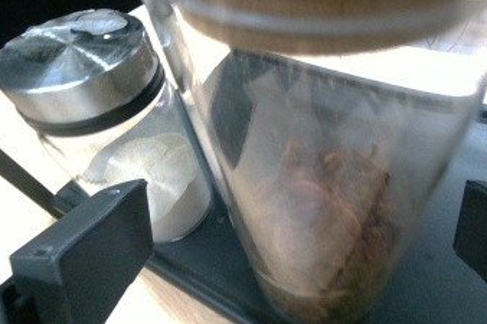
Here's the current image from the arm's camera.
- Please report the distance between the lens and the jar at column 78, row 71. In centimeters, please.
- Estimated at 10.4 centimeters.
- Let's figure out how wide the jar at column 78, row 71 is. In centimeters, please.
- Probably around 5.4 centimeters.
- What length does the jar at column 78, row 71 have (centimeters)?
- 11.5 centimeters or so.
